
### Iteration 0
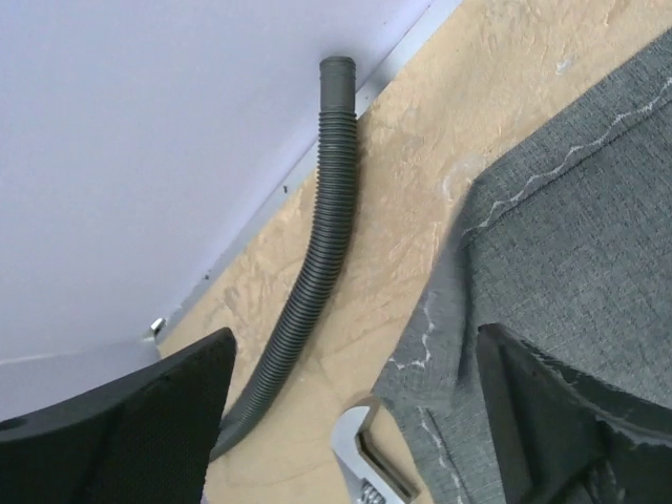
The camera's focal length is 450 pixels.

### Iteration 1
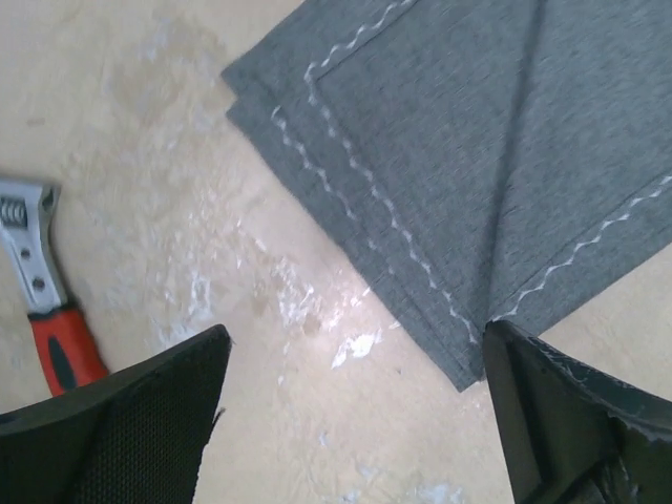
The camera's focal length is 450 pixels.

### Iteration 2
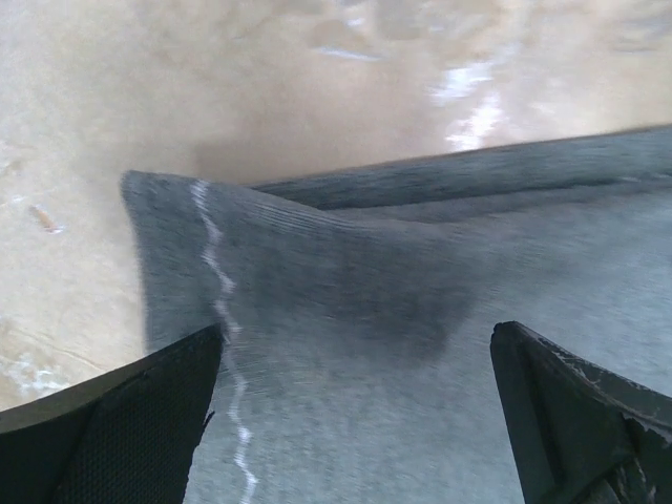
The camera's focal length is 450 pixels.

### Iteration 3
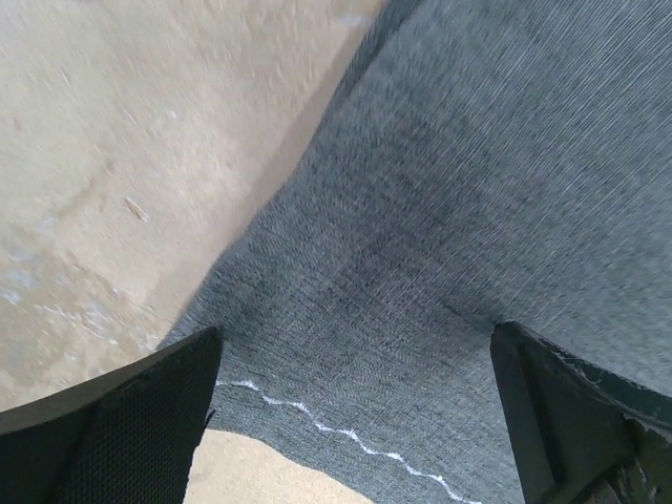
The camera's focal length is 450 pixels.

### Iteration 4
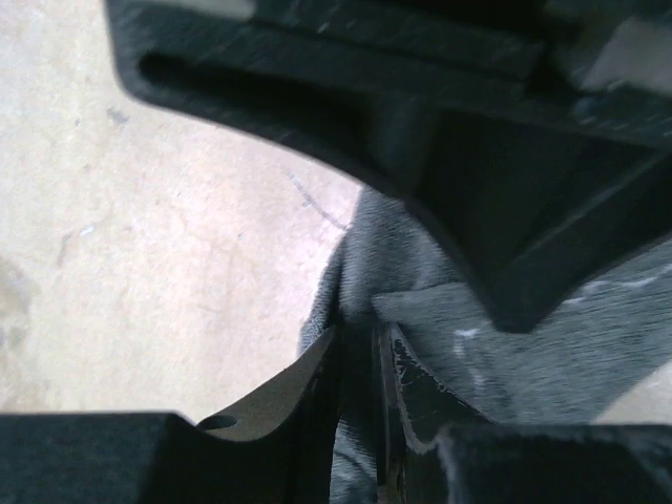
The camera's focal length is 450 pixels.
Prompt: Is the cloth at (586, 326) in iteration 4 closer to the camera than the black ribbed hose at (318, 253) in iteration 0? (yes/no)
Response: Yes.

